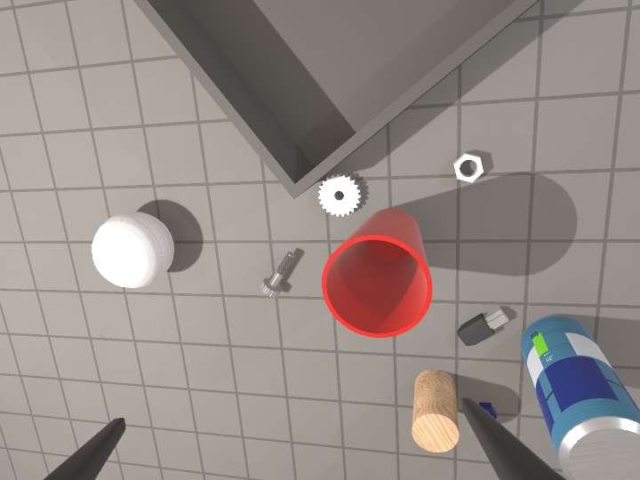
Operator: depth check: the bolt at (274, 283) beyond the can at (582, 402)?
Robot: Yes.
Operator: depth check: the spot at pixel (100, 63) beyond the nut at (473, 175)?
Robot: Yes.
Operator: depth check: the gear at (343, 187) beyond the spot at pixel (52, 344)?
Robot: No.
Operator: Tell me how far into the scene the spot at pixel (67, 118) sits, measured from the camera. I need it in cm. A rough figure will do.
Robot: 42 cm.
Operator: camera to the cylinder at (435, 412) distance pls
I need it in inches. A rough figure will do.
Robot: 14 in.
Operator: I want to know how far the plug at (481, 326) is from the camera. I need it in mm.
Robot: 380 mm.
